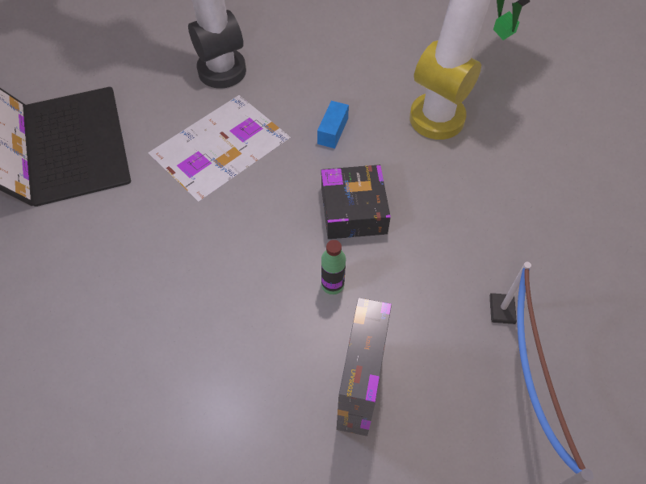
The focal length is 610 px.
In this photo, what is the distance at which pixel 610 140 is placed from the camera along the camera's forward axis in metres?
1.556

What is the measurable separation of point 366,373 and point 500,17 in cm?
107.9

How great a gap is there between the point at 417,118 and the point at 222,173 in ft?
1.686

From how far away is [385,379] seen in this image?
121.8cm

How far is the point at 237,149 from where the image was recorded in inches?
60.61

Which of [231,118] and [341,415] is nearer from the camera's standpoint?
[341,415]

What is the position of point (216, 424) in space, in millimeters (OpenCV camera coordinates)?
(-206, 352, 1169)

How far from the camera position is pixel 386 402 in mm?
1193

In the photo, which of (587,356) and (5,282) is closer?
(587,356)

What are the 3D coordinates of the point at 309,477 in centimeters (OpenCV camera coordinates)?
(-2.5, 43.4, 111.8)

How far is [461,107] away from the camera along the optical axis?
1.570 m

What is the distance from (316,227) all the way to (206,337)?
358 millimetres

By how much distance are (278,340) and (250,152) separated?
0.516m

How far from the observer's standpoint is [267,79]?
5.496ft

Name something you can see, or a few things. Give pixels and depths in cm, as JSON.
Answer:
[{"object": "block", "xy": [505, 26], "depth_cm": 158.9}, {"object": "box", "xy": [354, 202], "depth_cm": 136.4}, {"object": "bottle", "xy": [333, 268], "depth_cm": 122.4}]

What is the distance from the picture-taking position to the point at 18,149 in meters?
1.486

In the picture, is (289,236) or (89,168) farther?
(89,168)

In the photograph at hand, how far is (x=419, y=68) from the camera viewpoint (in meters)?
1.436
